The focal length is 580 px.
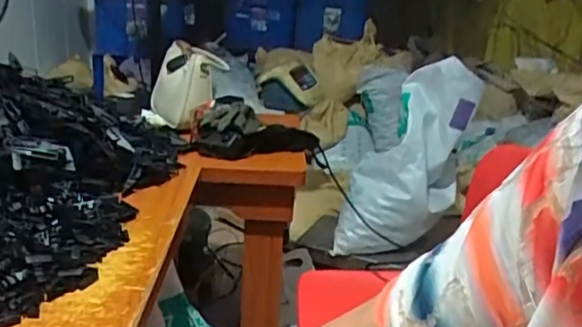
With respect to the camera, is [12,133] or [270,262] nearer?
[12,133]

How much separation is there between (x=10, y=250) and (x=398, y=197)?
4.047ft

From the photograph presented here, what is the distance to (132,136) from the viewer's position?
1.037 m

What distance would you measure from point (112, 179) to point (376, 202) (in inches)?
37.96

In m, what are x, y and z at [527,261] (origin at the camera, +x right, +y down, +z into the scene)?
(0.101, 0.042, 0.249)

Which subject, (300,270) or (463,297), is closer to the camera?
(463,297)

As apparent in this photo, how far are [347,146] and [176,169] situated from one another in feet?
4.975

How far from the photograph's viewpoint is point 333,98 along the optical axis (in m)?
2.337

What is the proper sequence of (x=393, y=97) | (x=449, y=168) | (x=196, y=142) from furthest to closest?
(x=393, y=97), (x=449, y=168), (x=196, y=142)

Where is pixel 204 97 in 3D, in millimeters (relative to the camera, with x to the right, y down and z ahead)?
(-192, -147, 1293)

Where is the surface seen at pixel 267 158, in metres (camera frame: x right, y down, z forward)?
(-0.048, -0.010, 1.163)

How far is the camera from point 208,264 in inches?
67.76

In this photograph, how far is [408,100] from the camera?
1.648 metres

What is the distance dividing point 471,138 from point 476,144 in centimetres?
3.7

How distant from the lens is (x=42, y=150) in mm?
821

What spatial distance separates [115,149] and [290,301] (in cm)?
67.4

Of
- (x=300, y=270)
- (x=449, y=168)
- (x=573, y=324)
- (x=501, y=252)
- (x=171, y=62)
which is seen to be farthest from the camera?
(x=449, y=168)

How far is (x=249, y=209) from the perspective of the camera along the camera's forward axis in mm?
1128

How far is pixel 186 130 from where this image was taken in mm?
1238

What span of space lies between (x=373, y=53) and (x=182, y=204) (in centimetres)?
178.5

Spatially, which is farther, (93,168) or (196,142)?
(196,142)

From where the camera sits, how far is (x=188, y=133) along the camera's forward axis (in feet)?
3.975

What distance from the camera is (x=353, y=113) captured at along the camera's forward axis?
8.127ft
